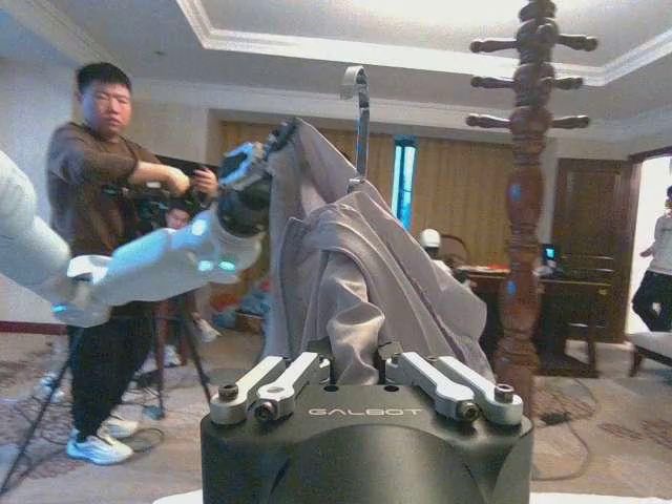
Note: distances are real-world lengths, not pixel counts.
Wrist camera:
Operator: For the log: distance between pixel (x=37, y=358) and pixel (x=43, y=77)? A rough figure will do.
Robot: ~2.3 m
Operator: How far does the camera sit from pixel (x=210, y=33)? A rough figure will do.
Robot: ~3.3 m
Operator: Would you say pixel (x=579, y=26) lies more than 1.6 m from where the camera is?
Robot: yes
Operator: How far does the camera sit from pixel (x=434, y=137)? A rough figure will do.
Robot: ~4.8 m
